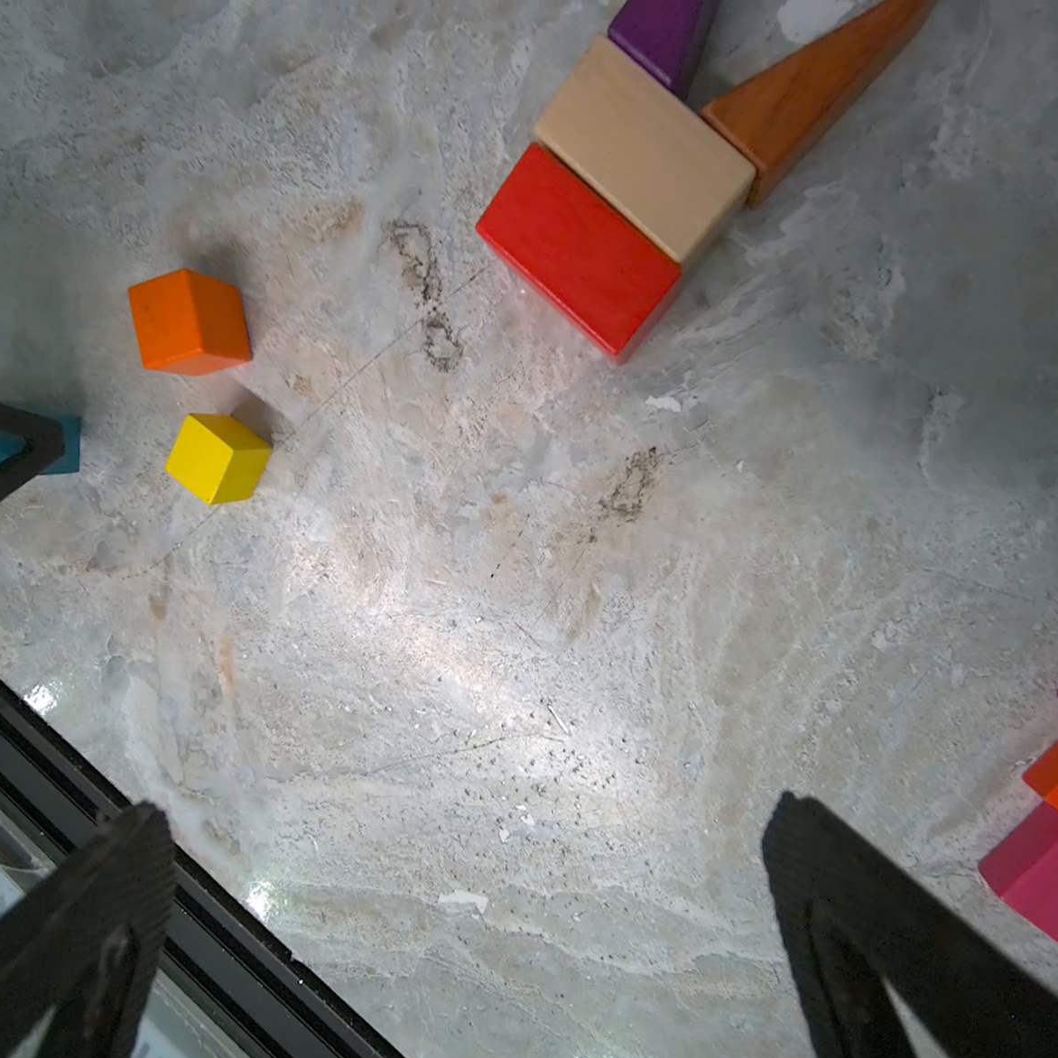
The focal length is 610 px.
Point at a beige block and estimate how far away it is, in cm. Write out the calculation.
Pixel: (645, 152)
Endpoints: (566, 83), (723, 221)
Span in the image = sqrt((723 - 566)^2 + (221 - 83)^2) = 209 px
Real span: about 6.0 cm
Depth = focal length * real span / span in the image = 610 * 6.0 / 209 = 17.5 cm
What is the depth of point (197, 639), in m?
0.27
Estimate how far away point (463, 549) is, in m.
0.23
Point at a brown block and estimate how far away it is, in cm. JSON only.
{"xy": [784, 106], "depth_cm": 16.8}
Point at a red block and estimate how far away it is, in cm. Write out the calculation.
Pixel: (555, 231)
Endpoints: (503, 186), (655, 322)
Span in the image = sqrt((655 - 503)^2 + (322 - 186)^2) = 204 px
Real span: about 6.0 cm
Depth = focal length * real span / span in the image = 610 * 6.0 / 204 = 17.9 cm
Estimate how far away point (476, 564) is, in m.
0.23
